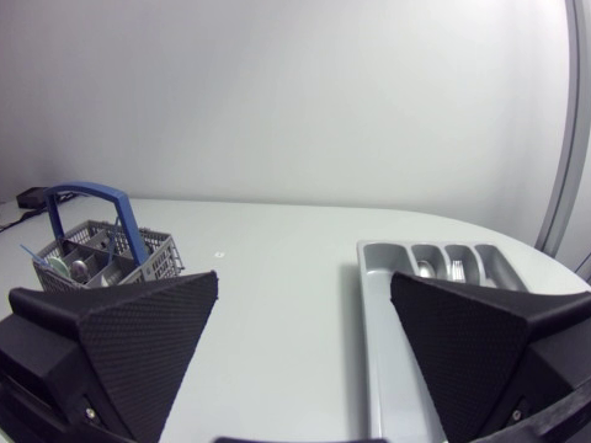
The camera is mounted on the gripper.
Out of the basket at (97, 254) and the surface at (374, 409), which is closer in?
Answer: the surface at (374, 409)
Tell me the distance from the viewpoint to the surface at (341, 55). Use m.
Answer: 0.592 metres
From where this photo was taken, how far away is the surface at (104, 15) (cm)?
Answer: 56.5 centimetres
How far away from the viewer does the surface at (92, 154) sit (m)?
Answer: 0.802 metres
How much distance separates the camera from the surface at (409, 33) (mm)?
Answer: 538 millimetres
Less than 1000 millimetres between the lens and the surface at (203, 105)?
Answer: yes
